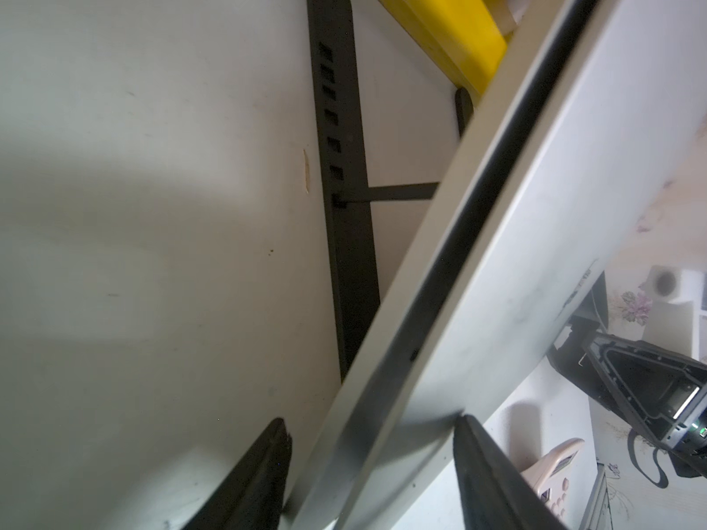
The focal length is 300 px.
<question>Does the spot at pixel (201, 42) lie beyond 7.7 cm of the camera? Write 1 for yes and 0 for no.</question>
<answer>1</answer>
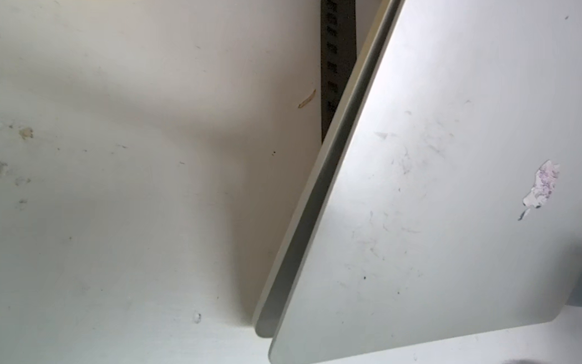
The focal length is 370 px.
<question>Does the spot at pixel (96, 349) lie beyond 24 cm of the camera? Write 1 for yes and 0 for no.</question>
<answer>0</answer>
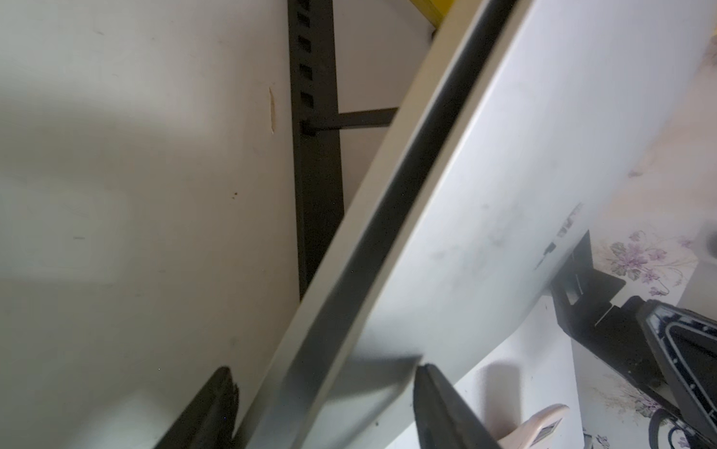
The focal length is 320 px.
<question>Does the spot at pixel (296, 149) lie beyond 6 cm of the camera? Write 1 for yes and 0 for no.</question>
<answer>1</answer>
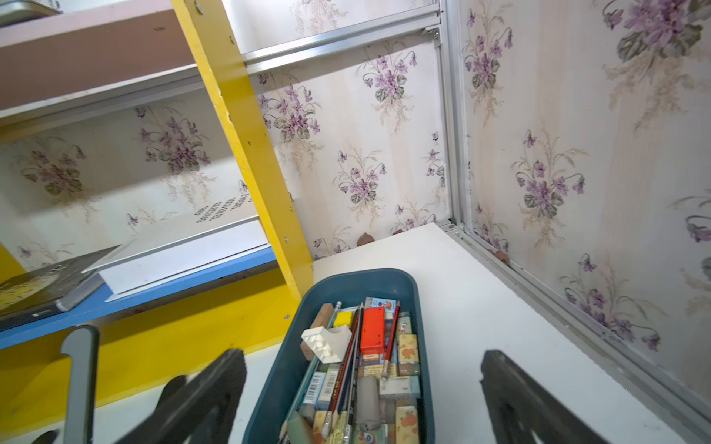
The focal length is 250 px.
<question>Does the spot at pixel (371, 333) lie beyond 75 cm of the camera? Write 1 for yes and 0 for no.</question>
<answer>0</answer>
